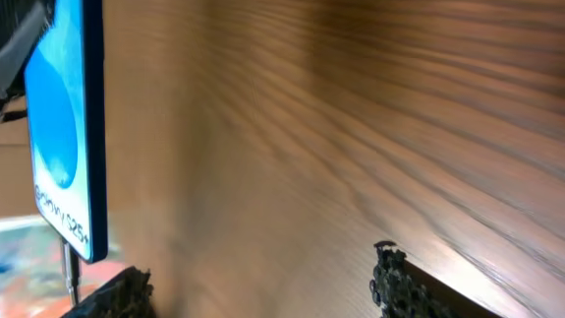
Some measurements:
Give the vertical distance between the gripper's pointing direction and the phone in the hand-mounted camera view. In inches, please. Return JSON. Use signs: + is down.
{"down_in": -2.2}
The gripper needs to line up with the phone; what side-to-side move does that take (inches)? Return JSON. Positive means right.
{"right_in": -2.7}
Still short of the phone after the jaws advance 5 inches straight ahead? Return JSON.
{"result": false}
